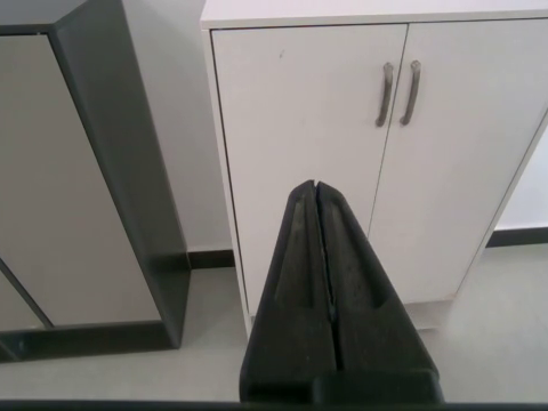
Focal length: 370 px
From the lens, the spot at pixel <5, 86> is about 372 mm away.
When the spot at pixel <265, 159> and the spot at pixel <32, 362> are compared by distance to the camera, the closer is the spot at pixel <265, 159>.
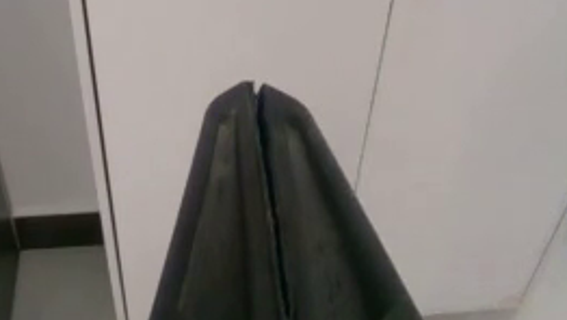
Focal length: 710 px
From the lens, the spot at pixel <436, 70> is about 499 mm away.
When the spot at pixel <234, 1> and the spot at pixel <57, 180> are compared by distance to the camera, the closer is the spot at pixel <234, 1>.
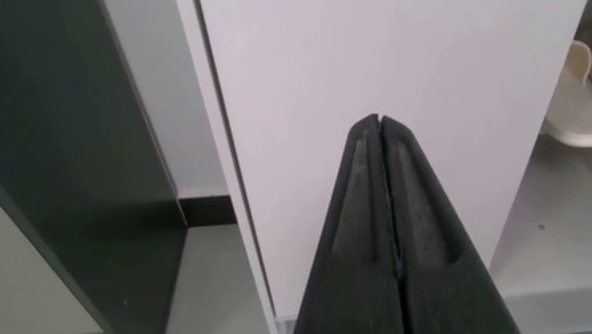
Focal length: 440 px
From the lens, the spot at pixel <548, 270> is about 409 mm away.
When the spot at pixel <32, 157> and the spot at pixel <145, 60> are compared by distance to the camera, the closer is the spot at pixel <32, 157>.
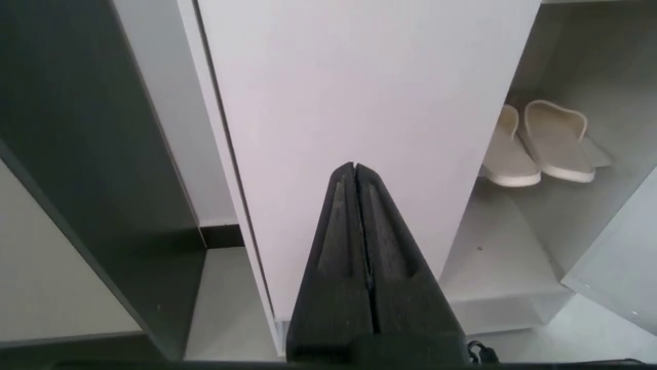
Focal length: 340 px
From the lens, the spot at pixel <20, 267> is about 287 mm away.
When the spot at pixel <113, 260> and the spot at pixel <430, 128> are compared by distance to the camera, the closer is the spot at pixel <430, 128>.
